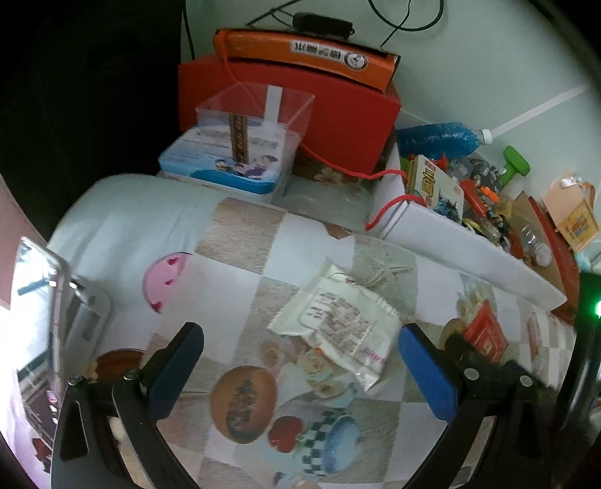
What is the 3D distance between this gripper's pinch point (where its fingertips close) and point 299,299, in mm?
20

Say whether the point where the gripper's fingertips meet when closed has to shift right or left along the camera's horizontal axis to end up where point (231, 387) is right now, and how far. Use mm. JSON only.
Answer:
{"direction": "left", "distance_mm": 41}

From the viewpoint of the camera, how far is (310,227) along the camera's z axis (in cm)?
18.4

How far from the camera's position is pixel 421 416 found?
125 mm

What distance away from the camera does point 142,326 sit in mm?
126

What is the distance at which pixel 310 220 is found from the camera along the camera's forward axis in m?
0.192

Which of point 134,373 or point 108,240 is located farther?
point 108,240

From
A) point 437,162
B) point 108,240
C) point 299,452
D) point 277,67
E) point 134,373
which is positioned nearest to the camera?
point 134,373

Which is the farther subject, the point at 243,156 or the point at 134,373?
the point at 243,156

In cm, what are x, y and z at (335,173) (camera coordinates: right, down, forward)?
(5.2, -12.1, 31.3)

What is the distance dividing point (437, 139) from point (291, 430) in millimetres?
441

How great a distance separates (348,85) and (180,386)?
11.68 inches

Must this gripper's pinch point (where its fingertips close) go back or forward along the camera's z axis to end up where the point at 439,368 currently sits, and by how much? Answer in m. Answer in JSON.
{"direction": "back", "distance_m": 0.063}

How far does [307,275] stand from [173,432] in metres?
0.140

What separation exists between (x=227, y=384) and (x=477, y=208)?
0.404 meters

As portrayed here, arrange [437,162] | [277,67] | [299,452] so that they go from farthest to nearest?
[437,162]
[277,67]
[299,452]

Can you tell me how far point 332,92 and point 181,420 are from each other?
326 millimetres

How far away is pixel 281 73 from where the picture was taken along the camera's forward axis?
8.14 inches

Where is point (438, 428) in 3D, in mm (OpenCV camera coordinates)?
(110, 133, 120)

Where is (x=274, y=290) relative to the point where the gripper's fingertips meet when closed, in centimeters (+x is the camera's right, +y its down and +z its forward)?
(-1.6, -1.3, 2.3)

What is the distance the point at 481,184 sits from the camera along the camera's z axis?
32.4 cm

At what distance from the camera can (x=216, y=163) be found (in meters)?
0.209

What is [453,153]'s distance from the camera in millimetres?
317

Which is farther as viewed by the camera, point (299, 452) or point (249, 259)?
point (249, 259)

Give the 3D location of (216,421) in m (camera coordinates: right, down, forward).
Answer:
(-0.050, 0.098, 0.107)

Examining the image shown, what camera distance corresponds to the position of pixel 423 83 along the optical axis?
289 millimetres

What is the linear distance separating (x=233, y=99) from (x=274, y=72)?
0.059 m
